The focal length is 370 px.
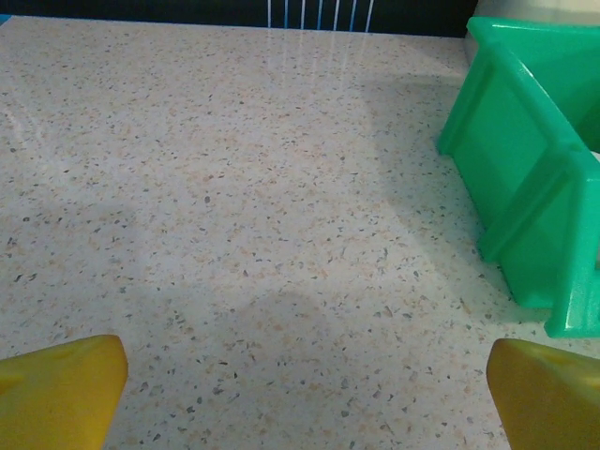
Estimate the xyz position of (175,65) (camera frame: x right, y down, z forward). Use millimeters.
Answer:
(-109, -140, 318)

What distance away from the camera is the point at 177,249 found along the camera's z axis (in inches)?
7.67

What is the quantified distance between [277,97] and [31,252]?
20.1cm

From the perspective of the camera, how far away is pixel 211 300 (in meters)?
0.177

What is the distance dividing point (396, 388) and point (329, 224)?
9.4cm

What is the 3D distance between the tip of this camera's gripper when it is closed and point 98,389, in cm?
4.9

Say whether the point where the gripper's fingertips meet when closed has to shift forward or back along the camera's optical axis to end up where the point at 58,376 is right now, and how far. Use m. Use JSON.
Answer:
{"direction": "back", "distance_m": 0.023}

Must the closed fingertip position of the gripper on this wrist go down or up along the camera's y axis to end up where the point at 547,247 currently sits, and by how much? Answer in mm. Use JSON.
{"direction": "up", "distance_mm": 24}

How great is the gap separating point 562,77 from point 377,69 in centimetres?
14.8

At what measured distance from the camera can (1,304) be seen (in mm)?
169

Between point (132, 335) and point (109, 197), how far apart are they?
9.2cm

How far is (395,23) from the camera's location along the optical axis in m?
0.414

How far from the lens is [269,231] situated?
0.207 meters

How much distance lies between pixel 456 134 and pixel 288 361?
0.602 ft

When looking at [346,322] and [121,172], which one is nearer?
[346,322]

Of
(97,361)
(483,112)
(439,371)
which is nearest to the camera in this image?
(97,361)

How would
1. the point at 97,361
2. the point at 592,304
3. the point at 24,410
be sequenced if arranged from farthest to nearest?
the point at 592,304, the point at 97,361, the point at 24,410

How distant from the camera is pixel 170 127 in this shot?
10.31 inches

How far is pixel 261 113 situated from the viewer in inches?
10.99

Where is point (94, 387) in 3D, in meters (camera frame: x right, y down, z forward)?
(-0.046, 0.037, 0.081)

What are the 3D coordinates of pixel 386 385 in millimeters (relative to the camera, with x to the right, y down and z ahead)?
(38, 70, 157)

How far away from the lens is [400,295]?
186 mm

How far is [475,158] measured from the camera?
22.5 cm

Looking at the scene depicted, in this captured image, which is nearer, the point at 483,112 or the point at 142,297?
the point at 142,297

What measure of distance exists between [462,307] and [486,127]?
0.106m

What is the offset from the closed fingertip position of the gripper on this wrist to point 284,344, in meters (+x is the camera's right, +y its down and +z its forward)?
(-0.008, 0.020, 0.073)

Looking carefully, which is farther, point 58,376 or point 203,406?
point 203,406
